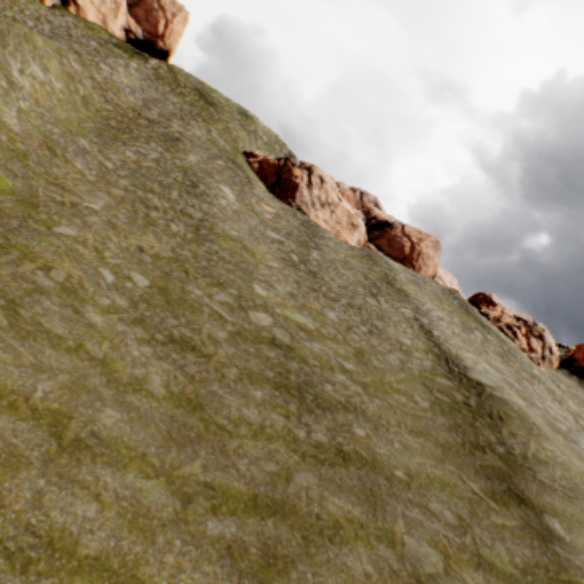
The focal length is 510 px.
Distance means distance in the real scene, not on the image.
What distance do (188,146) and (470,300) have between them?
35.7 meters

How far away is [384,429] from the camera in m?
20.3

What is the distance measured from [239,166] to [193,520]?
41.7 metres

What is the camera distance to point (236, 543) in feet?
42.2

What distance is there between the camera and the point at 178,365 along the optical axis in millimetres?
18685

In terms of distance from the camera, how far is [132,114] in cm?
4487

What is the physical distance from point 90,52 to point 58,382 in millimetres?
48257

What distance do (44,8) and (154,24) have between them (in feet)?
55.3

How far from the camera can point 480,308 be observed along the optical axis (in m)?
56.5

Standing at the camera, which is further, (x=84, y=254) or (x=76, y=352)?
(x=84, y=254)

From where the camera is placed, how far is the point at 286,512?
563 inches

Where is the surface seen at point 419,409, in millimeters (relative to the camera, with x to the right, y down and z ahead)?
(5832, 5174, 23283)

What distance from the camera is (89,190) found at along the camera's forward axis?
27.3 metres

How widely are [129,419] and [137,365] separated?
2.76 metres

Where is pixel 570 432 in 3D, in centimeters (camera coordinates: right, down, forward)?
(1714, 856, 3061)

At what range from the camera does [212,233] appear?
3158 cm

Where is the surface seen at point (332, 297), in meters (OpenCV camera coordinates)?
(2.81, 0.22, 33.41)

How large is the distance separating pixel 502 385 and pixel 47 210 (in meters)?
24.2

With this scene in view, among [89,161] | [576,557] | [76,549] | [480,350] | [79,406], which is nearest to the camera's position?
[76,549]

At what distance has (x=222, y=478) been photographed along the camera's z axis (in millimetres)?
14623

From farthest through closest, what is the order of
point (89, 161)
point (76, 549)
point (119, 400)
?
point (89, 161), point (119, 400), point (76, 549)

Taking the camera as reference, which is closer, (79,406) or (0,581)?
(0,581)

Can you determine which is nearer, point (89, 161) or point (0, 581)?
point (0, 581)
